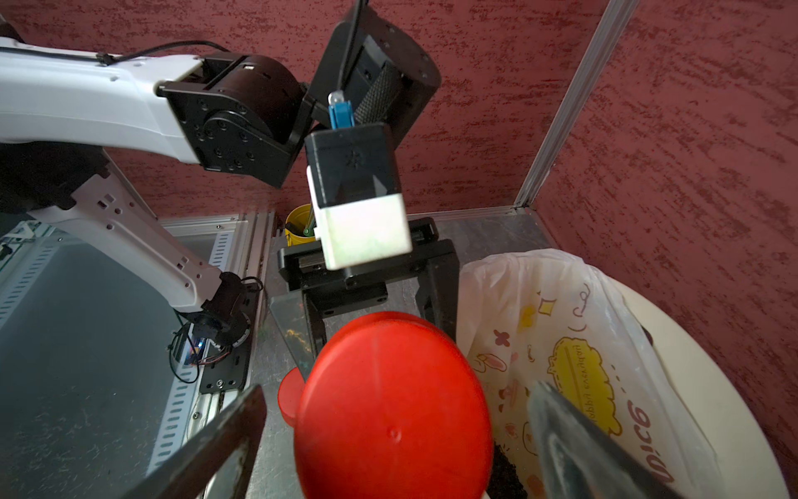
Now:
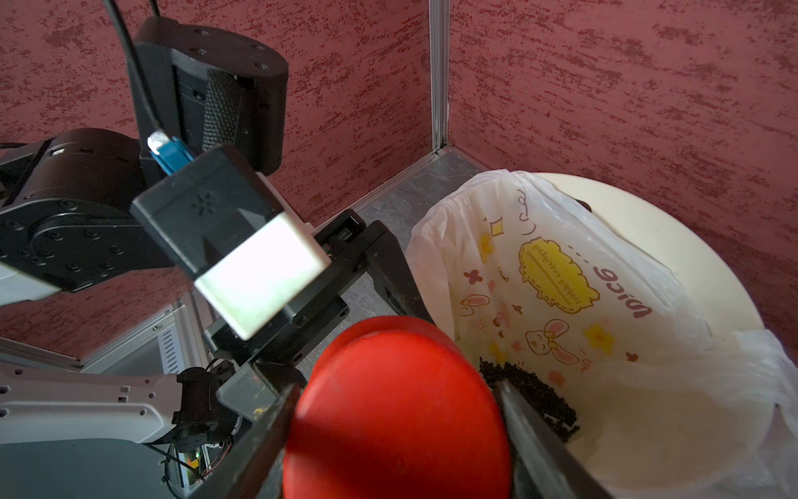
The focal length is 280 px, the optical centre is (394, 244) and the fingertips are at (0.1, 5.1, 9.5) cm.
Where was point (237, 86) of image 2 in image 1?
[399, 82]
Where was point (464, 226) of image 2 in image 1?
[516, 287]
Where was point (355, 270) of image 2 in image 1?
[411, 270]
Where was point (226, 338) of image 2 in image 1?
[292, 263]
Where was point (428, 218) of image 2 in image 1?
[486, 263]
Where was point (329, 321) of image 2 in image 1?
[367, 299]
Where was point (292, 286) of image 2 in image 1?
[381, 251]
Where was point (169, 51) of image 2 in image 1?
[365, 35]
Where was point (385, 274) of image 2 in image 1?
[436, 287]
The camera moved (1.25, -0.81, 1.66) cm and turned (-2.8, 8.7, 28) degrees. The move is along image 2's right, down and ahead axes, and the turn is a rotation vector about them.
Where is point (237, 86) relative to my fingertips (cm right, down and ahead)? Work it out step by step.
Match in image 1: (399, 82)
Lens distortion: small, but non-square pixels can throw off triangulation
Depth by eye ≈ 13.6 cm
Right of the camera ≈ -7.6 cm
Down from the camera ≈ -7.1 cm
From the fingertips = (right, down, depth) - fingertips = (-7.6, -7.1, 13.6) - (0.1, 5.1, 9.5) = (-7.7, -12.2, 4.1) cm
Between the fingers? no
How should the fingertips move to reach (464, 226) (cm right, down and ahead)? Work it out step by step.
Match in image 1: (516, 287)
Lens distortion: small
Without the rotation = (516, 287) rotated by (2.8, -8.7, -28) degrees = (472, 223)
Disparity in x = 472 - 464 = 8 px, too small to triangulate
Depth by eye ≈ 31.1 cm
Right of the camera = (x - centre x) × depth / focal length = (464 - 394) × 31.1 / 280 = 7.8 cm
Down from the camera = (y - centre y) × depth / focal length = (226 - 244) × 31.1 / 280 = -2.0 cm
From the fingertips = (right, down, depth) - fingertips = (7.8, -2.0, 31.1) - (0.1, 5.1, 9.5) = (7.7, -7.1, 21.6) cm
Between the fingers? no
